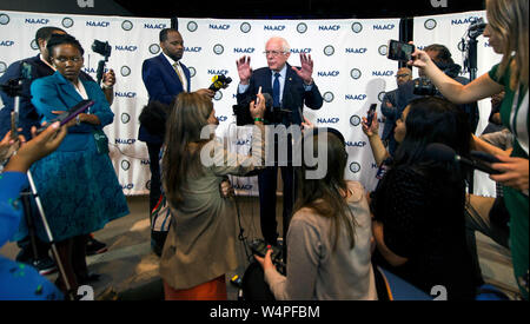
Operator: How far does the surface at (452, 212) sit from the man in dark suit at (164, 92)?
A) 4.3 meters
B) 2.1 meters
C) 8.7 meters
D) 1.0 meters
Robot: B
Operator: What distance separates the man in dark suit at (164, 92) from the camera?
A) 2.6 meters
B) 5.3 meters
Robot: A
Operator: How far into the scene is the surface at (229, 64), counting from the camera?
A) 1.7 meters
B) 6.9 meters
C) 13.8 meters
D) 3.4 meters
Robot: D
